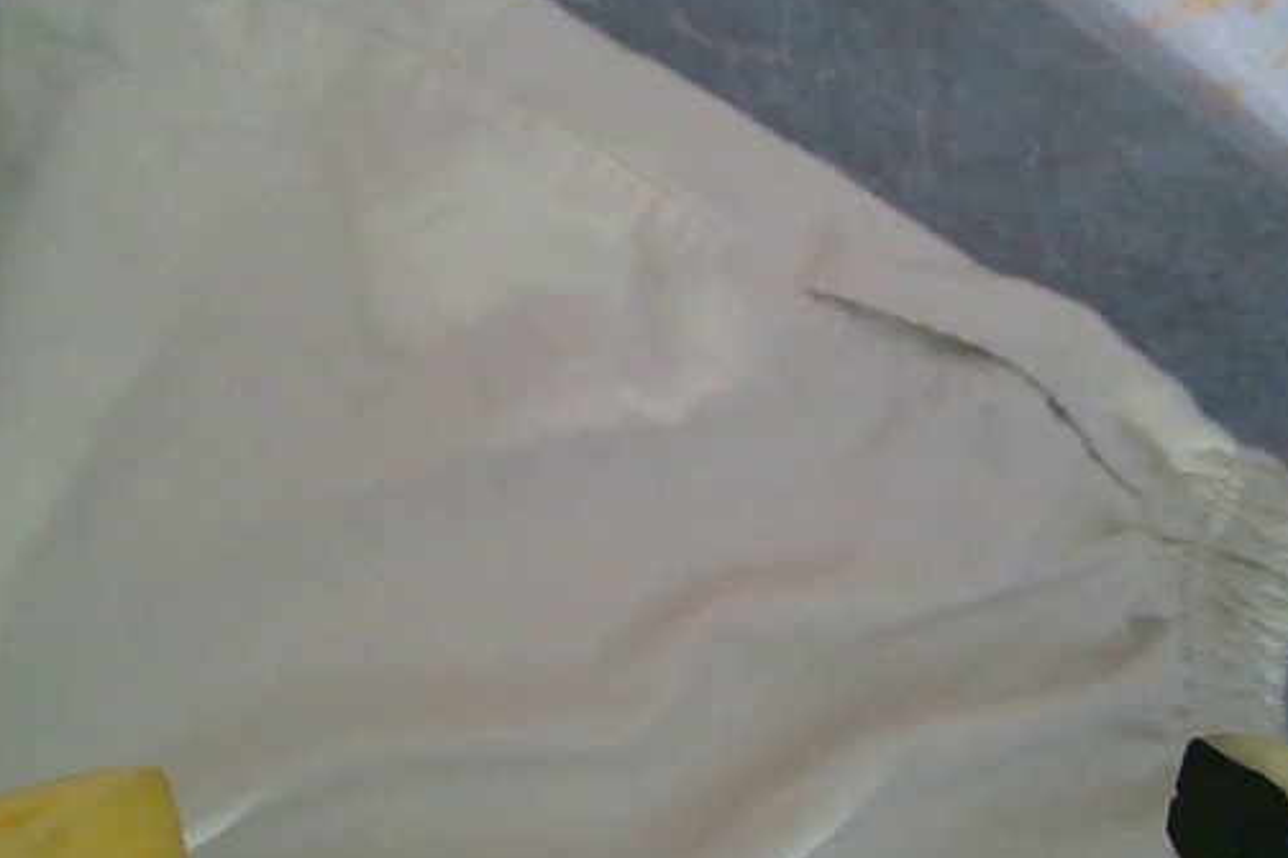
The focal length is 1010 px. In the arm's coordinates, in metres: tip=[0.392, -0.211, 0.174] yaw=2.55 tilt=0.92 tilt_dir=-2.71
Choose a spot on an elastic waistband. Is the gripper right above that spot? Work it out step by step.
Elastic waistband: at (1235, 546)
Going straight down, the gripper lands at: (308, 759)
Gap right in the picture ~ 0.289 m
Gap up in the picture ~ 0.060 m
Picture right, in the arm's axes = (cos(yaw), sin(yaw)) = (cos(2.55), sin(2.55)) = (-0.830, 0.558)
Picture up, in the arm's axes = (-sin(yaw), cos(yaw)) = (-0.558, -0.830)
Move = gap right * picture right + gap up * picture up = 0.289 * (-0.830, 0.558) + 0.060 * (-0.558, -0.830) = (-0.273, 0.111) m
Target = tip + move = (0.392, -0.211) + (-0.273, 0.111) = (0.119, -0.100) m
Length of the move = sqrt((-0.273)**2 + 0.111**2) = 0.295 m
Lined up (within 0.02 m)? 0.295 >= 0.02, so no
